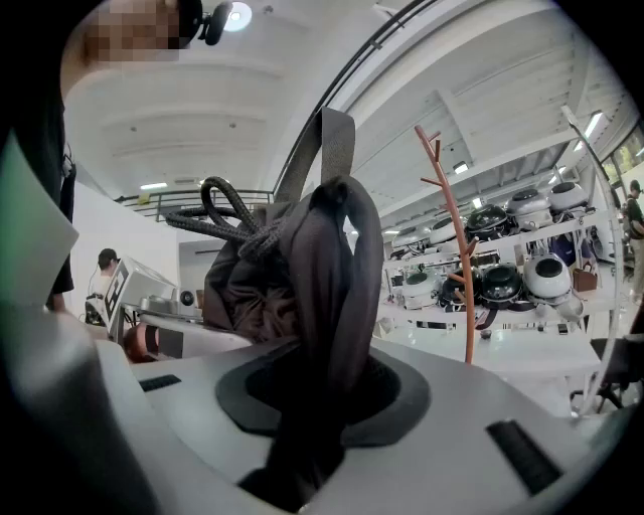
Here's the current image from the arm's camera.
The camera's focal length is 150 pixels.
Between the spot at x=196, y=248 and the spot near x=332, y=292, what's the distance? Somewhere around 4.67 metres.
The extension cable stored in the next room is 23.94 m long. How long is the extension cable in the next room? 23.94 m
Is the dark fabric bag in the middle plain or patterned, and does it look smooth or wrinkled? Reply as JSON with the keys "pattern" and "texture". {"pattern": "plain", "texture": "wrinkled"}
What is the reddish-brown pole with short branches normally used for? Hanging coats, hats or bags
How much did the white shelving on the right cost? I can't tell the shelving's price from the photo.
